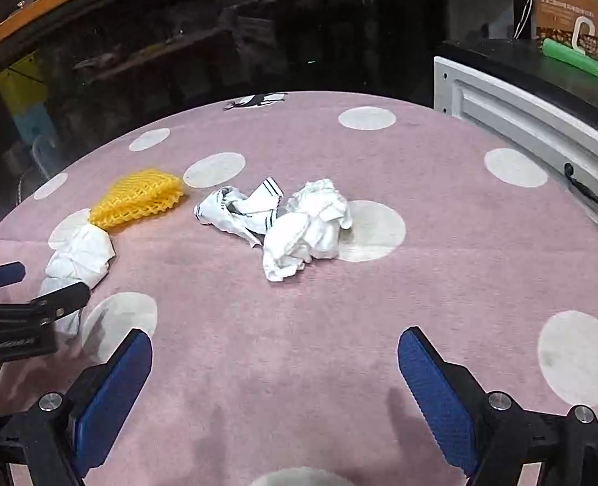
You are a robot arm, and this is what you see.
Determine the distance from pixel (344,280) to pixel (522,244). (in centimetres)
roughly 14.2 centimetres
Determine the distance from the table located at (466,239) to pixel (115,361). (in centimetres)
roughly 23.3 centimetres
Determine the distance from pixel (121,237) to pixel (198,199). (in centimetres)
roughly 8.5 centimetres
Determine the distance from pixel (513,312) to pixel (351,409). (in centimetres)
roughly 11.8 centimetres
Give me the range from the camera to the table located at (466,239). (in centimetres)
roughly 23.0 centimetres
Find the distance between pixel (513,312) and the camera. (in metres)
roughly 0.180 metres
